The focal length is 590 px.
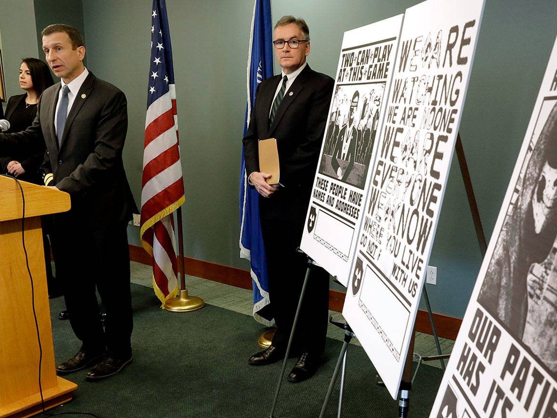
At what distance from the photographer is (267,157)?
272cm

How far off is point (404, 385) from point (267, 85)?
2.11 meters

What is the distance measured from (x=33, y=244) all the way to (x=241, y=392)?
1.11 m

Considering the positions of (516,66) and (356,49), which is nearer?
(356,49)

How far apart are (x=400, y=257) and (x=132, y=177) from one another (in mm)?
4210

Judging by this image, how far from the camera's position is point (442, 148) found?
1146 mm

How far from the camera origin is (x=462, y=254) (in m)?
3.21

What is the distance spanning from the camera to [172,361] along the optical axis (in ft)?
10.3

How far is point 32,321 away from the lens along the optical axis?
263 cm

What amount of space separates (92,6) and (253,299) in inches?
118

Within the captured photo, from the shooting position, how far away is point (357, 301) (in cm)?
157

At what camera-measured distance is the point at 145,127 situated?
4.44 meters

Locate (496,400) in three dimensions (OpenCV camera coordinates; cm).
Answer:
(29, 25, 74)

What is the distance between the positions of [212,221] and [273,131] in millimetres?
1874

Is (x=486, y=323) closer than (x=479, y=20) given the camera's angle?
Yes

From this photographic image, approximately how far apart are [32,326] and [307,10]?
7.95 feet

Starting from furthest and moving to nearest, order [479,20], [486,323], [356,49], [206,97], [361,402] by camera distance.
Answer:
[206,97] → [361,402] → [356,49] → [479,20] → [486,323]

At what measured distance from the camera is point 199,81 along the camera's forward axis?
452 centimetres

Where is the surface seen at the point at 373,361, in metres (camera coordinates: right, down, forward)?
(0.22, 0.35, 1.35)

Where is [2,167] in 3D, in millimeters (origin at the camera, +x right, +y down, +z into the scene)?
(-1950, -284, 4521)

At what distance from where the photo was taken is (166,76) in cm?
391

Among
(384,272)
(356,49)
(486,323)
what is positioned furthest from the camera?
(356,49)

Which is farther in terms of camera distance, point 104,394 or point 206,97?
point 206,97
